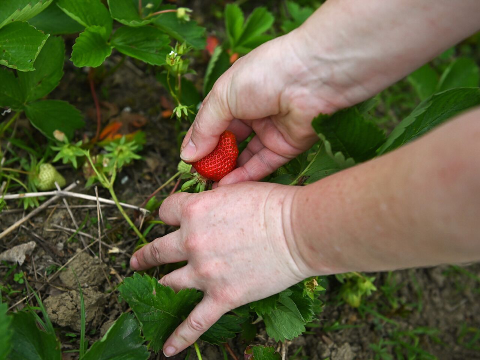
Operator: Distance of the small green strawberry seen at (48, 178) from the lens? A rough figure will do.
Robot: 50 centimetres
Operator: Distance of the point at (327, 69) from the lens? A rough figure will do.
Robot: 40 centimetres
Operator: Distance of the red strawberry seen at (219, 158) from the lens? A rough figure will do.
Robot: 45 centimetres
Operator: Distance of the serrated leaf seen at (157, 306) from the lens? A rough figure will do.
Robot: 42 centimetres
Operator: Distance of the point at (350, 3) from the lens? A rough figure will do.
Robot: 39 centimetres
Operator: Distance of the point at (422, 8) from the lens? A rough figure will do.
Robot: 37 centimetres
